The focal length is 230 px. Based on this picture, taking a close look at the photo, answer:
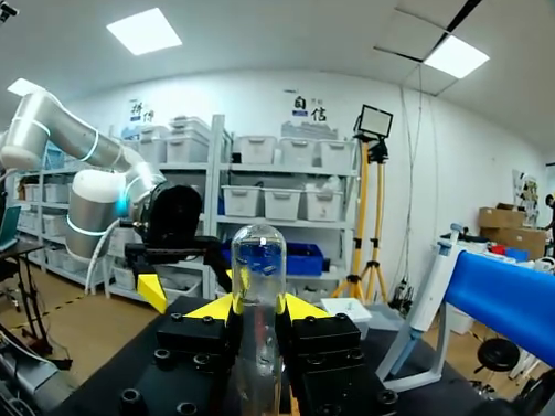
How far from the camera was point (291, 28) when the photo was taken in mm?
1641

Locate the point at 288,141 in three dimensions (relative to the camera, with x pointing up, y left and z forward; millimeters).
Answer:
(529, -92, 1813)

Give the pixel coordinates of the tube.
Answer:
(258, 264)

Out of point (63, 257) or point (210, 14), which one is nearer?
point (210, 14)

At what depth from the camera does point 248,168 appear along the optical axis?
5.923 ft

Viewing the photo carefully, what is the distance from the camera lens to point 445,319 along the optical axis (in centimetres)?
27.2

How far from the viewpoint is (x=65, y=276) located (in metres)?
1.827

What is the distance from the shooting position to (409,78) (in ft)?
7.025

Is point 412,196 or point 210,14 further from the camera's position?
point 412,196

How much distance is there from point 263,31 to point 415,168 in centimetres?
216.6

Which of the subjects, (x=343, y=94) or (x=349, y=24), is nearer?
(x=349, y=24)

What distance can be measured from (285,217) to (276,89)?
1.501 meters

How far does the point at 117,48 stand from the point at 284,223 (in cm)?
254.0

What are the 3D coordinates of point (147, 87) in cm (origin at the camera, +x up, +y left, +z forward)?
(157.2, 164.7, 236.8)

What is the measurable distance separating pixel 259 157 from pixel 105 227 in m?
1.553

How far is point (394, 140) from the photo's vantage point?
232.5 cm

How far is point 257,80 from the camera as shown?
234.8 centimetres

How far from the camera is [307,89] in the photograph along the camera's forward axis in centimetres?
234.2
